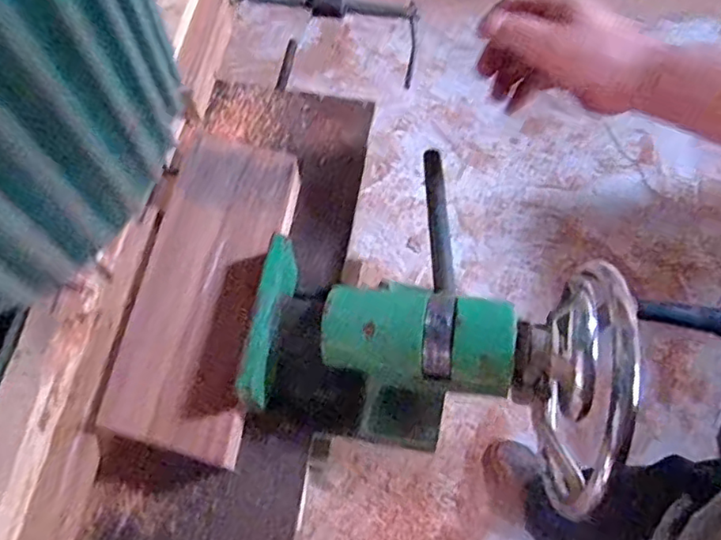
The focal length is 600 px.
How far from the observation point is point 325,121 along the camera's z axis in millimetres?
594

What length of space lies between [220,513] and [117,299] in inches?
7.21

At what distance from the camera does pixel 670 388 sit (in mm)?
1323

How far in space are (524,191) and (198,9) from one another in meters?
1.107

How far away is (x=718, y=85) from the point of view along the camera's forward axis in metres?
0.408

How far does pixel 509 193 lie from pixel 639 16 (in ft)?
2.636

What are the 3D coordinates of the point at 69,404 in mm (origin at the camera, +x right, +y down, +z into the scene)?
(-215, 100, 447)

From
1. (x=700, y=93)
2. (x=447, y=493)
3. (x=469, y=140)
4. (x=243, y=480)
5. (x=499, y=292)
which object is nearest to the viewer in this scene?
(x=700, y=93)

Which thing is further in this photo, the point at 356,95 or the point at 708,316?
the point at 356,95

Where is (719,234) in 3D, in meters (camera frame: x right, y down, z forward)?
(0.843, -0.083, 1.423)

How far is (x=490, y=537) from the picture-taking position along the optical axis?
4.047 feet

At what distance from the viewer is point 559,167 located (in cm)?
153.4

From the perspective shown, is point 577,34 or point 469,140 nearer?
point 577,34

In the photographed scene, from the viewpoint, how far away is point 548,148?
5.058 feet

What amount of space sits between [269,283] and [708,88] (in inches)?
13.25

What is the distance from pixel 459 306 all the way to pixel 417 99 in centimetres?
130.6

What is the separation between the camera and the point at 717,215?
1424 mm

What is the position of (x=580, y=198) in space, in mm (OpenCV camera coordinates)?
(547, -178, 1502)

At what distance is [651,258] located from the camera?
1443 mm

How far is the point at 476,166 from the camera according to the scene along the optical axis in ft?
5.228

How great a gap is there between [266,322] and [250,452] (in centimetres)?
10.9

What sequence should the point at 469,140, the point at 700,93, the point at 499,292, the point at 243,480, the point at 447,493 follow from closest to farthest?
1. the point at 700,93
2. the point at 243,480
3. the point at 447,493
4. the point at 499,292
5. the point at 469,140

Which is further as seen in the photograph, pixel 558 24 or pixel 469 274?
pixel 469 274
